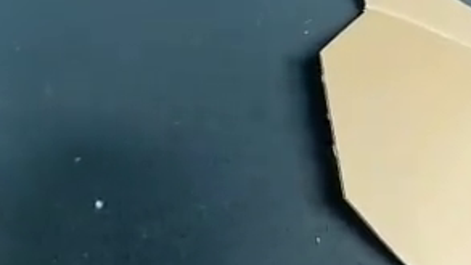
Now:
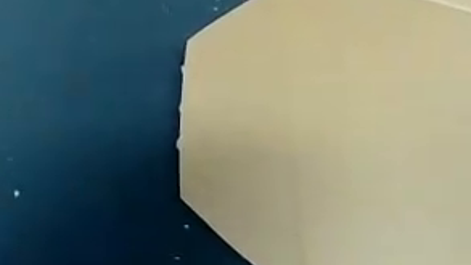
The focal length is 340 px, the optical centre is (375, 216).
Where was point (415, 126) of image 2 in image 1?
[466, 145]
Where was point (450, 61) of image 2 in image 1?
out of view
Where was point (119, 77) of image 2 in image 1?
[245, 69]
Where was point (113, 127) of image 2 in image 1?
[250, 119]
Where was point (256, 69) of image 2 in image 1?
[369, 88]
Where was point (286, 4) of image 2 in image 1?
[373, 30]
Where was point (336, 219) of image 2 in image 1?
[436, 213]
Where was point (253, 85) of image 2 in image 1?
[370, 102]
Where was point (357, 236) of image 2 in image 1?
[448, 227]
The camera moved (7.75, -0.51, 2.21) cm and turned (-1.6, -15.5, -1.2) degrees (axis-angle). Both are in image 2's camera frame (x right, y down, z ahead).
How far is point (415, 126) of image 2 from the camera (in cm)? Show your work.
Match in image 1: (466, 145)
Lens distortion: small
Corrected for the turn = (466, 145) rotated by (1.6, 15.5, 1.2) degrees = (578, 129)
Shift in x = 578 − 415 = 163 px
Pixels from centre = 578 − 375 = 203 px
Depth = (focal length × move right − pixels from centre × move ahead) ÷ shift = (340 × 7.75 − 203 × 2.21) ÷ 163 = (2635 − 448.63) ÷ 163 = 2186.37 ÷ 163 = 13.4 cm
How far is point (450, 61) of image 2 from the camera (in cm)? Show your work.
Match in image 1: out of view, so can't triangulate
Depth by eye ≈ 14.4 cm
